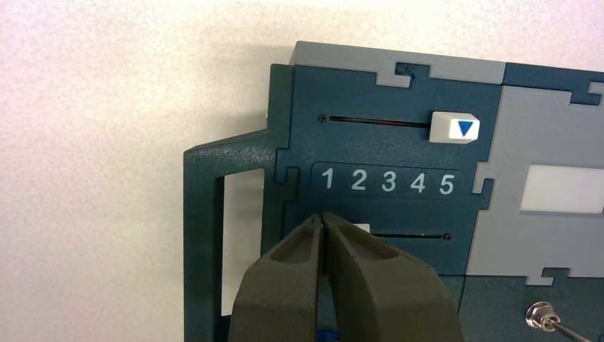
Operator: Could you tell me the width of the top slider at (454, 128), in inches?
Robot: 0.5in.
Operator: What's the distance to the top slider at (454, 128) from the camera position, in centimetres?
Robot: 13.2cm.
